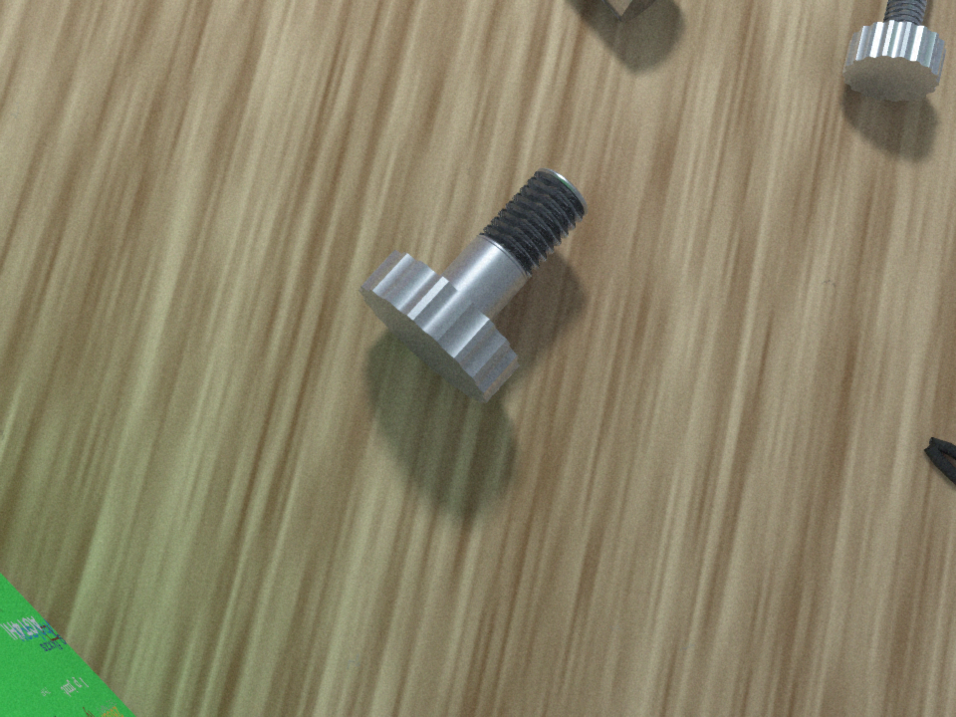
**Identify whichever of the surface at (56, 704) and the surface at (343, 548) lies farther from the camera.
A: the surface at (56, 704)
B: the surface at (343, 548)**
B: the surface at (343, 548)

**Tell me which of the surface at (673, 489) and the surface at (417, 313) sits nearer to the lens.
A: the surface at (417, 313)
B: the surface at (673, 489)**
A: the surface at (417, 313)

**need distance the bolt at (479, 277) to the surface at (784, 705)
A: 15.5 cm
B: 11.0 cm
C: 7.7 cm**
A: 15.5 cm

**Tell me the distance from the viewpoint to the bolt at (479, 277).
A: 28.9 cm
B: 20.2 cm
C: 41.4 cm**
A: 28.9 cm

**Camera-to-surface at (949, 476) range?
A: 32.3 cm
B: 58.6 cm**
A: 32.3 cm

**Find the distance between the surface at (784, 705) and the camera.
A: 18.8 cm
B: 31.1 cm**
B: 31.1 cm

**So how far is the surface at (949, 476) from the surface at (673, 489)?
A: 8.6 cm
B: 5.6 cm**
A: 8.6 cm

